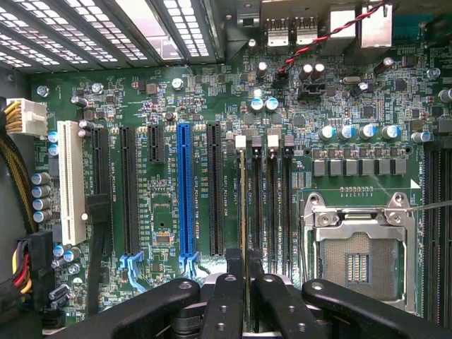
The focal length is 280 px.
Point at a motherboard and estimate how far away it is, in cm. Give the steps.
Position in the image: (212, 159)
Edges: (49, 188), (425, 178)
Size in the image = √((425 - 49)² + (188 - 178)²) = 376 px
Actual size ≈ 26.8 cm
Distance from the camera = focal length · actual size / size in the image = 280 · 26.8 / 376 = 20.0 cm
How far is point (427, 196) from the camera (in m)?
0.18
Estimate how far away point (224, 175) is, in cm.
19.7
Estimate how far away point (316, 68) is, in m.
0.18
